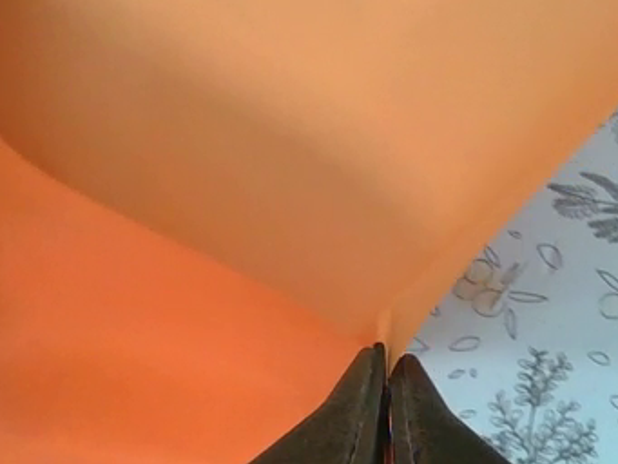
Q1. Between the paper @ (356, 64) and the surface at (579, 135), how far is it?
A1. The vector from the surface at (579, 135) to the paper @ (356, 64) has a length of 7 centimetres.

Q2. Tell me how far into the scene the paper @ (356, 64) sits, measured from the camera.
A2. The camera sees the paper @ (356, 64) at a depth of 21 centimetres.

Q3. From the camera, how far is the surface at (363, 298)?
A3. The surface at (363, 298) is at a depth of 21 centimetres.

Q4. In this picture, how far from the camera is the surface at (579, 135)?
A4. The distance between the lens and the surface at (579, 135) is 20 centimetres.

Q5. How far is it from the surface at (272, 91) over to the surface at (178, 89)?
A5. The direct distance between the surface at (272, 91) and the surface at (178, 89) works out to 3 centimetres.

Q6. From the camera's point of view, is the surface at (415, 145) more than 10 centimetres away?
A6. Yes

Q7. distance from camera to the surface at (171, 278)?
A7. The range from the camera to the surface at (171, 278) is 22 centimetres.

